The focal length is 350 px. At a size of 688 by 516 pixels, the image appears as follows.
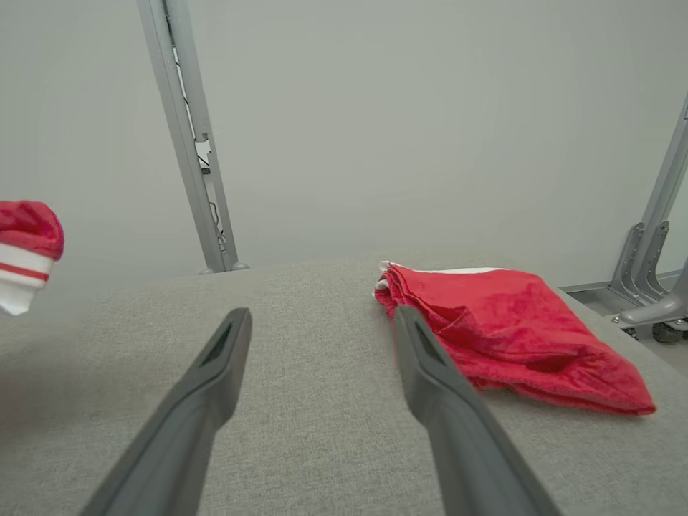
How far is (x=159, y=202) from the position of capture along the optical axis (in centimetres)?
65.8

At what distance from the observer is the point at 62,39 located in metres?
0.534

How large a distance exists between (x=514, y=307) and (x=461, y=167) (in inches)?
20.64

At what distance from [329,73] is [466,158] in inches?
12.57

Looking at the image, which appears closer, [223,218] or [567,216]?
[223,218]

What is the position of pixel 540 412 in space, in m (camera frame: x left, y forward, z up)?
(-0.129, 0.233, -0.102)

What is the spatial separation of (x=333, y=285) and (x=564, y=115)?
0.657 metres

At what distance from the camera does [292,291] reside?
0.384 metres

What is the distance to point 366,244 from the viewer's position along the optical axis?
0.789 metres

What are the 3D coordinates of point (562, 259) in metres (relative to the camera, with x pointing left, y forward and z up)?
(-0.534, 0.904, -0.004)

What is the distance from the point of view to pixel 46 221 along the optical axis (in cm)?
17.0

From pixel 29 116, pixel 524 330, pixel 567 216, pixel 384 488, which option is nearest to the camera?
pixel 384 488

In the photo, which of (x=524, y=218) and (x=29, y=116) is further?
(x=524, y=218)

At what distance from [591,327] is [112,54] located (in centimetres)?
74.8

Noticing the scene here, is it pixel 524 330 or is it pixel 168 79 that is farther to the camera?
pixel 168 79

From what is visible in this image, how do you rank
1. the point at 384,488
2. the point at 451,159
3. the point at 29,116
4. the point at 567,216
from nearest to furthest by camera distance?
the point at 384,488 < the point at 29,116 < the point at 451,159 < the point at 567,216

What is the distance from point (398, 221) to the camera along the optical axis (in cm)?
78.1

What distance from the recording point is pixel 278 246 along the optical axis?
2.466ft

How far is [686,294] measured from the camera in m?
0.785

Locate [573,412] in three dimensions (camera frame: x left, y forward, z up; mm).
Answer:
(-151, 233, -102)

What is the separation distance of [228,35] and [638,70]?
0.784 meters

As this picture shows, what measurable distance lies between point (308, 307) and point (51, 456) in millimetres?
226

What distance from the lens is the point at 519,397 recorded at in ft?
0.806
